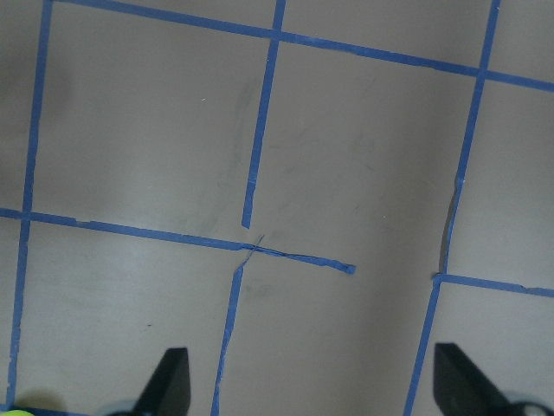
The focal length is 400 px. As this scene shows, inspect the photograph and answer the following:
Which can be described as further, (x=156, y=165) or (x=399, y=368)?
(x=399, y=368)

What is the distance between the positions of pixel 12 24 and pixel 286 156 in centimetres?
32.4

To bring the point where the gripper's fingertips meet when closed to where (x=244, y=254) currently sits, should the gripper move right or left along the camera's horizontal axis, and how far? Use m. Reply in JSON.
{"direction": "left", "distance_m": 0.052}

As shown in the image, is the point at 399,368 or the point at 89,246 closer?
the point at 89,246

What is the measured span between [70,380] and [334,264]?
0.35m

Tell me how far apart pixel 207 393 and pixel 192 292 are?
0.13 m

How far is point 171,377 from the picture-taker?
4.87 inches

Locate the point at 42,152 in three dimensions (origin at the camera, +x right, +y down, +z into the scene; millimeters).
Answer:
(-261, -61, 444)

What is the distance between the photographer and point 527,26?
17.83 inches

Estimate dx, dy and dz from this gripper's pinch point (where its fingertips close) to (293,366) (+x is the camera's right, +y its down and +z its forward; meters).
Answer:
(0.007, 0.136, 0.333)

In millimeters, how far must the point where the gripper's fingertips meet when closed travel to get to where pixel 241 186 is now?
317

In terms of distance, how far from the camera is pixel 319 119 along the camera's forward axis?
455 millimetres

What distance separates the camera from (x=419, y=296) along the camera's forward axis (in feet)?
1.60

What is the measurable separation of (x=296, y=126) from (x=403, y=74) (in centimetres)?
13.4

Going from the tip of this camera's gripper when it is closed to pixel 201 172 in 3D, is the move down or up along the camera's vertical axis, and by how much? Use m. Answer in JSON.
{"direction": "up", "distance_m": 0.098}

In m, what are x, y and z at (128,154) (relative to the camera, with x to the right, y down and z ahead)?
(-0.168, -0.060, 0.450)

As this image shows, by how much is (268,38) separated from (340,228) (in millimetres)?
228

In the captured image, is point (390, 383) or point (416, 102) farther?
point (390, 383)

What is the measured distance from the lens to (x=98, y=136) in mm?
445

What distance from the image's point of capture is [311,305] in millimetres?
484

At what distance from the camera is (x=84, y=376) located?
48.2 centimetres

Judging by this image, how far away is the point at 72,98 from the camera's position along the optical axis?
438mm

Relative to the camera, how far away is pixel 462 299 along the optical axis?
0.49 metres

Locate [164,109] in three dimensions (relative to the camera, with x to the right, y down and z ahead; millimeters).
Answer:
(-127, -109, 445)

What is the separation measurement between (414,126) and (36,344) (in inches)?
20.07
